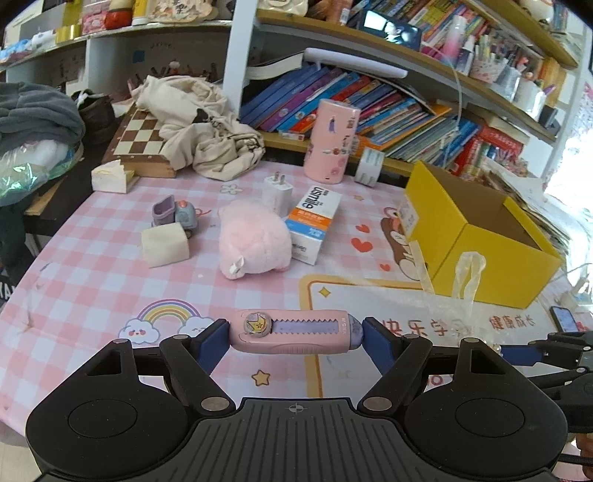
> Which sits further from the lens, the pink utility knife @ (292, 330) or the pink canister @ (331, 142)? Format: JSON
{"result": "pink canister"}
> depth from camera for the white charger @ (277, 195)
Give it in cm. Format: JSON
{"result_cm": 40}
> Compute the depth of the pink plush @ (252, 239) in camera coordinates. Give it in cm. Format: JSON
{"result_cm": 27}
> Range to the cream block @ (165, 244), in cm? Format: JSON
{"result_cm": 29}
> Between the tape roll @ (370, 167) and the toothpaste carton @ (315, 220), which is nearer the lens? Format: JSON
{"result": "toothpaste carton"}
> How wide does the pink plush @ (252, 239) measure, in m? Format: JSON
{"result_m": 0.08}
